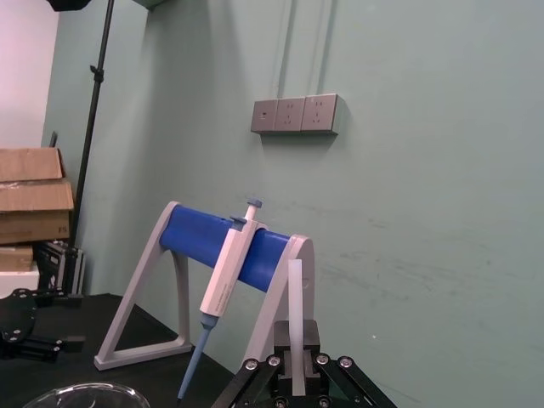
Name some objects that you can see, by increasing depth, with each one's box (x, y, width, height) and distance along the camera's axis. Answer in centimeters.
- grey power socket: [251, 94, 93, 41], 79.6 cm
- cardboard box: [0, 263, 39, 35], 144.9 cm
- cardboard box: [0, 246, 33, 26], 149.5 cm
- cardboard box: [0, 148, 73, 96], 156.7 cm

